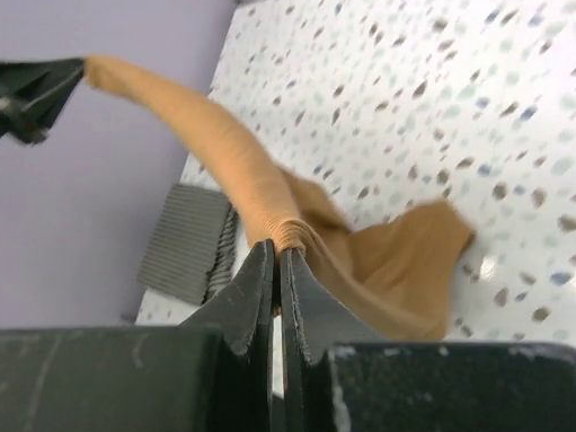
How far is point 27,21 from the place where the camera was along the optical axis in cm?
69.3

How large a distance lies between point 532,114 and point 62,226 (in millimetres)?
735

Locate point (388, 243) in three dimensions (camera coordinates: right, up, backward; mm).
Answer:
(124, -33, -553)

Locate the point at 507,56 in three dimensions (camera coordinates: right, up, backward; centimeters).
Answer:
(27.5, 19.9, -54.7)

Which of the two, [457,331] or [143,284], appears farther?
[143,284]

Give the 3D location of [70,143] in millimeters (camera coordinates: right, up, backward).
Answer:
(-380, 126, -761)

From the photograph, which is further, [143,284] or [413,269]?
[143,284]

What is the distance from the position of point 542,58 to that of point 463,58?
9.6cm

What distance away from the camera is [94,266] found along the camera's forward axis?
81.4 cm

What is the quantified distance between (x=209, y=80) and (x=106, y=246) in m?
0.419

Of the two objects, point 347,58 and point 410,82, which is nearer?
point 410,82

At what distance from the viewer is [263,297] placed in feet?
0.319

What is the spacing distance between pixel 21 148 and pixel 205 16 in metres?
0.482

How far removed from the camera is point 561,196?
0.468 meters

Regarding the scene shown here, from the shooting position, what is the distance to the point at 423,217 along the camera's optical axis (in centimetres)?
53.7

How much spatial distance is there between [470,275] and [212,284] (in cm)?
40.6

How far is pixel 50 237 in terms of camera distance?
29.60 inches

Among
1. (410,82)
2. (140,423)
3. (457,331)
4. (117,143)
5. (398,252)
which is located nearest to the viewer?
(140,423)

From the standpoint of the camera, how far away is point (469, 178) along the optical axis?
53.4 cm

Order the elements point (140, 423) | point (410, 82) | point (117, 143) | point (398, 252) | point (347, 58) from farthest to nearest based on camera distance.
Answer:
point (117, 143), point (347, 58), point (410, 82), point (398, 252), point (140, 423)

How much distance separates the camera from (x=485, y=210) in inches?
20.17

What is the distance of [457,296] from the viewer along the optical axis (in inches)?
19.87

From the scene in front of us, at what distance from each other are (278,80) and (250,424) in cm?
79.0
